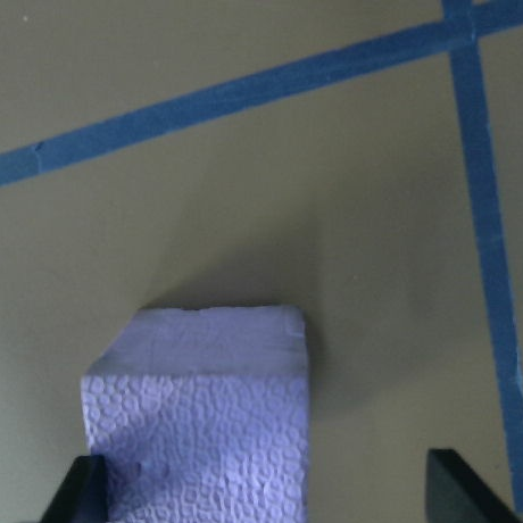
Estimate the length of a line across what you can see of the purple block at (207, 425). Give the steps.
True size ≈ 5.9 cm
Endpoints: (84, 425), (308, 425)
Apparent size = 308 − 84 = 224 px
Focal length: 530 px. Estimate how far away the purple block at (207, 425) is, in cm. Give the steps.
Distance = focal length × true size / apparent size = 530 × 5.9 / 224 = 14.0 cm
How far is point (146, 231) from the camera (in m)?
0.182
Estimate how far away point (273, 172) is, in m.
0.177
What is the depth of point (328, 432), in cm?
20.7
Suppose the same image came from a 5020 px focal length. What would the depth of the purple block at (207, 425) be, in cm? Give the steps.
Distance = focal length × true size / apparent size = 5020 × 5.9 / 224 = 132.2 cm
